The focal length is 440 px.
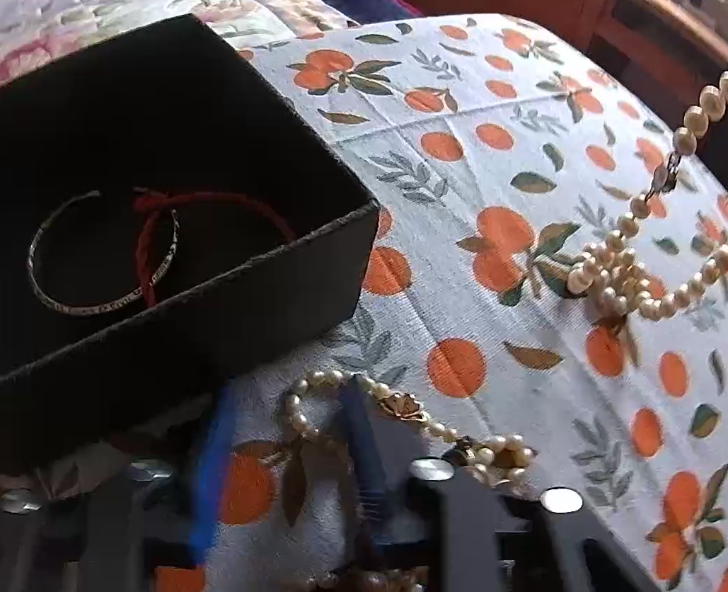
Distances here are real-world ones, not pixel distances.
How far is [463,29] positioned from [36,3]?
1.912 m

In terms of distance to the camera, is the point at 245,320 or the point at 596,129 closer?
the point at 245,320

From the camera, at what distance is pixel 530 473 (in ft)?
0.420

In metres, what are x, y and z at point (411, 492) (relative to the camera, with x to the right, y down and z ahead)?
(0.010, 0.037, 0.078)

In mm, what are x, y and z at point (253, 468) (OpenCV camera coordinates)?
(-31, 51, 117)

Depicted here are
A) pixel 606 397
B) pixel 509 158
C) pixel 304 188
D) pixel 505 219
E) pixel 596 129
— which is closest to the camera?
pixel 304 188

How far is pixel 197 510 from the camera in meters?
0.070

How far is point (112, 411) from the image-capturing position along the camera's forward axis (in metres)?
0.098

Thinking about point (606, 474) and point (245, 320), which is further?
point (606, 474)

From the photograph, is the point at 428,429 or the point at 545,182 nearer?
the point at 428,429

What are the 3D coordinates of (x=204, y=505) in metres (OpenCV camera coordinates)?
(-0.029, 0.041, 0.073)

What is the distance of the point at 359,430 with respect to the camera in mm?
97

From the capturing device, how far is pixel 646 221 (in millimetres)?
200

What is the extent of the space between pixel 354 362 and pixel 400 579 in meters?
0.069

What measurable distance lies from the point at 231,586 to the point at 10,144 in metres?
0.179

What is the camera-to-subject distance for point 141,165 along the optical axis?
159mm

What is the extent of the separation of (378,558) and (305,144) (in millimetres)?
97

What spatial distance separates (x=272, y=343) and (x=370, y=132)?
12.2 centimetres

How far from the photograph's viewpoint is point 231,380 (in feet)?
0.417

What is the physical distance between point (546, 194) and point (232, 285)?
16.6cm

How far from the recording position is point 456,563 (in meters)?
0.058

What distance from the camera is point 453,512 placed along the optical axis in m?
0.069

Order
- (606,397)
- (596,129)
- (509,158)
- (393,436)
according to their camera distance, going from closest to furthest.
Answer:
(393,436) → (606,397) → (509,158) → (596,129)
